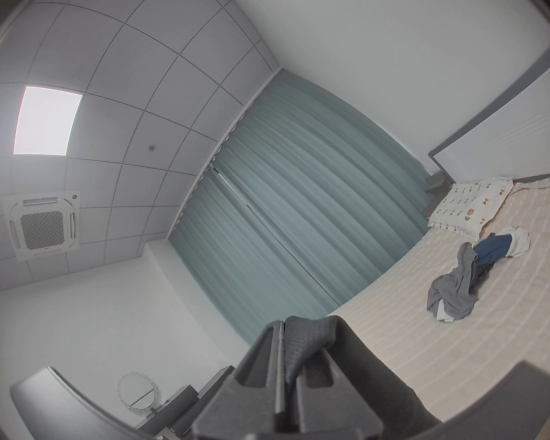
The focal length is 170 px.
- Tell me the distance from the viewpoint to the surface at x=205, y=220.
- 251 cm
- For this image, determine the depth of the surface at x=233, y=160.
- 227 cm
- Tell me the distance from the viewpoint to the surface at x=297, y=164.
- 192 cm
